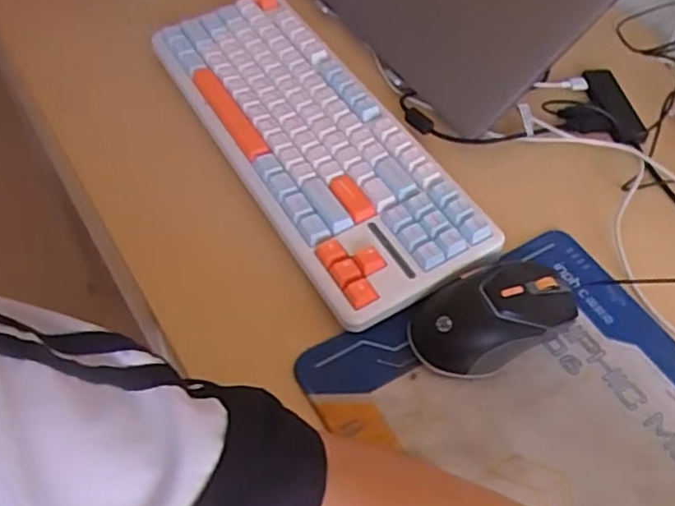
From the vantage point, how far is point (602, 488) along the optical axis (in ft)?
1.248

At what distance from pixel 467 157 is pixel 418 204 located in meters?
0.119

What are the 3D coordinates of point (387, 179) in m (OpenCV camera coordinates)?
(0.038, -0.056, 0.485)

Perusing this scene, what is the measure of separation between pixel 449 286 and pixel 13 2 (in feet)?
2.192

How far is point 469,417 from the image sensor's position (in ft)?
1.334

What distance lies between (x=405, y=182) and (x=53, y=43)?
561 millimetres

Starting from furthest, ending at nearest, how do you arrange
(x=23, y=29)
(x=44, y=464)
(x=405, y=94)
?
(x=23, y=29) > (x=405, y=94) > (x=44, y=464)

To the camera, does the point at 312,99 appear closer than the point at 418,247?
No

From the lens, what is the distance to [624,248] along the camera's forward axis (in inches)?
19.03

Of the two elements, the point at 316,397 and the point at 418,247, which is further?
the point at 418,247

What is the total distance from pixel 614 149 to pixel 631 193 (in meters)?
0.048

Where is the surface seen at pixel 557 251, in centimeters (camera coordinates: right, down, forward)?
(17.1, -0.1, 49.2)

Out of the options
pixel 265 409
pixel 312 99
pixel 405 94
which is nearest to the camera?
pixel 265 409

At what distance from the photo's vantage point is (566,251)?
1.613ft

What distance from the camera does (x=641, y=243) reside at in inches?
19.58

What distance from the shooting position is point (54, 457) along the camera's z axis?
24.6 cm

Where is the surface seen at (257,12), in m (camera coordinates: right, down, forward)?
(-0.078, -0.235, 0.620)

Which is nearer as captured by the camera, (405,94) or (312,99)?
(312,99)

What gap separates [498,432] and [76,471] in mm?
254

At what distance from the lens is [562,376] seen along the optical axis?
0.428 metres

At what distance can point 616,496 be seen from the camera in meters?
0.377

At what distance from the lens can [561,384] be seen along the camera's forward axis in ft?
1.394

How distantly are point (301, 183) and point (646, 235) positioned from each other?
27.8cm
